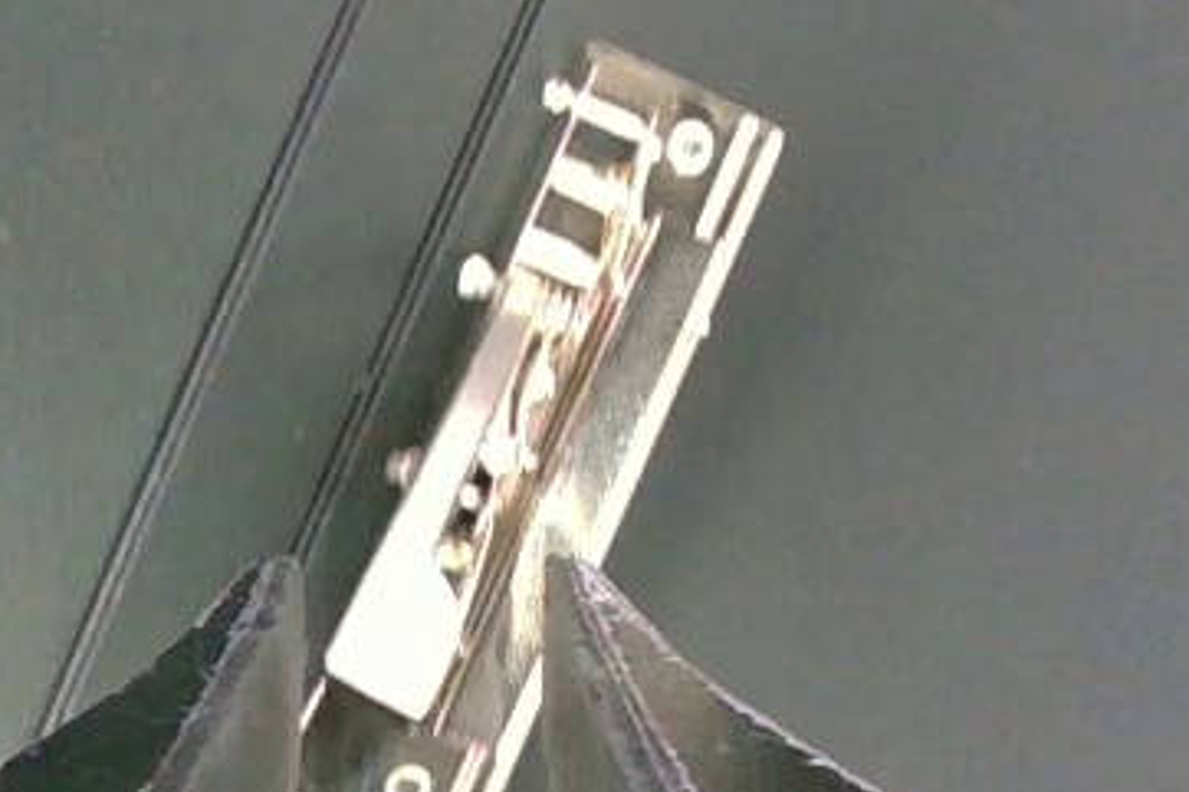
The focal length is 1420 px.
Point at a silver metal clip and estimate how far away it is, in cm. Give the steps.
Position in the image: (599, 290)
Opposite edges: (434, 417), (629, 503)
Span in the image = sqrt((629 - 434)**2 + (503 - 417)**2) = 213 px
True span ~ 2.8 cm
Distance from the camera = focal length * true span / span in the image = 1420 * 2.8 / 213 = 18.7 cm
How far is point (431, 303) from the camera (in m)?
0.174
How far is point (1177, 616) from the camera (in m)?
0.200
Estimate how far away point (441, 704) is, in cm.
17.9
